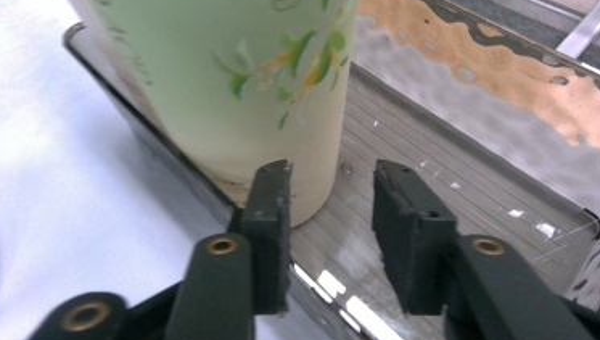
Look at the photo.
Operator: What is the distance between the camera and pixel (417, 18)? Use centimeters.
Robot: around 19.4 cm
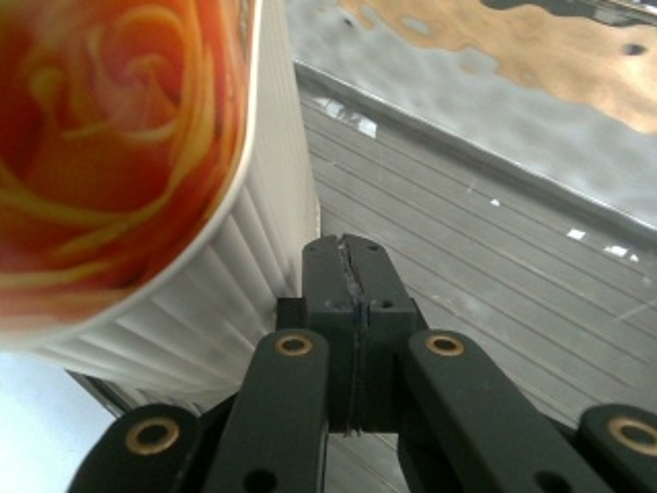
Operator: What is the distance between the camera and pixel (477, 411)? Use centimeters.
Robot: around 5.8 cm
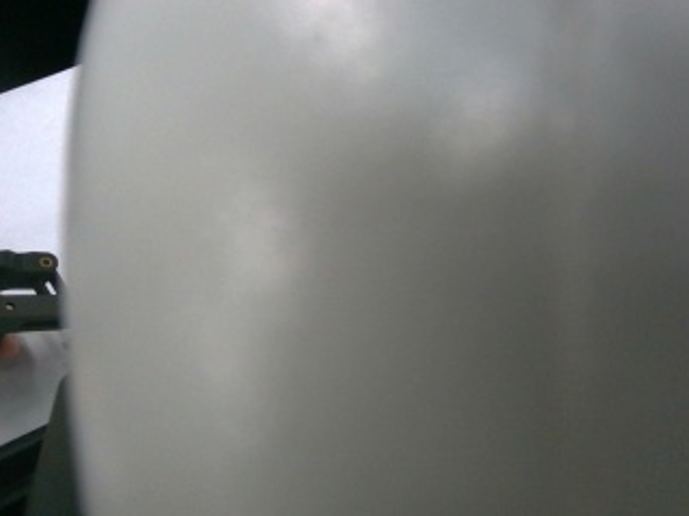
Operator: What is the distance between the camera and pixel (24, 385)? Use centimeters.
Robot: around 22.6 cm
